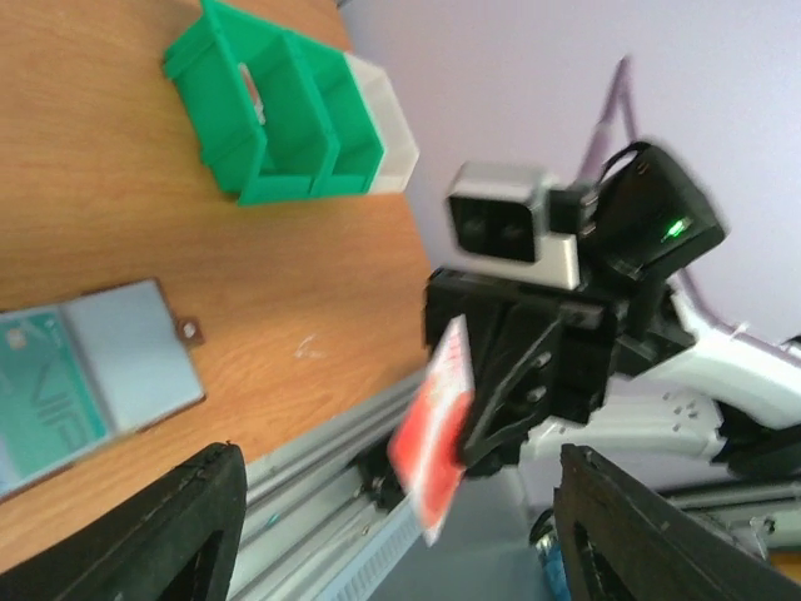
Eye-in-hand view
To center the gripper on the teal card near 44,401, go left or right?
left
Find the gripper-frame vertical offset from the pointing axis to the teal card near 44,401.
down: 107 mm
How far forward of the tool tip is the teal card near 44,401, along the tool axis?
155 mm
